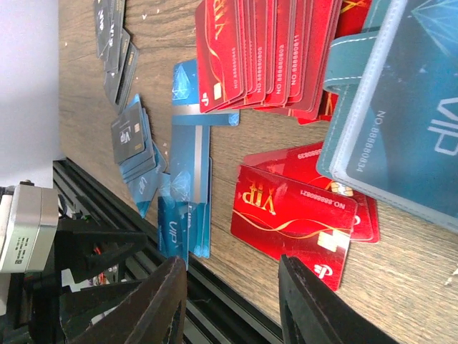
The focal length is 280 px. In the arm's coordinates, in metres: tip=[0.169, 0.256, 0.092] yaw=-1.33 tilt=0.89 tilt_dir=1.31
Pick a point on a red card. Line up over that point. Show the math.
Red card: pixel (282, 215)
Spot straight below the gripper: (340, 232)
Offset right in the image ≈ -0.037 m
Offset up in the image ≈ 0.003 m
Image right, in the arm's axes = (cos(yaw), sin(yaw)) = (cos(-1.33), sin(-1.33)) = (0.238, -0.971)
Image up, in the arm's axes = (-sin(yaw), cos(yaw)) = (0.971, 0.238)
Move = offset right * image right + offset up * image up = -0.037 * (0.238, -0.971) + 0.003 * (0.971, 0.238) = (-0.006, 0.037) m
Goal = tip + move = (0.169, 0.256) + (-0.006, 0.037) = (0.163, 0.293) m
Length of the move = sqrt((-0.006)^2 + 0.037^2) = 0.037 m
Lined up to begin with (within 0.02 m)? 0.037 >= 0.02, so no
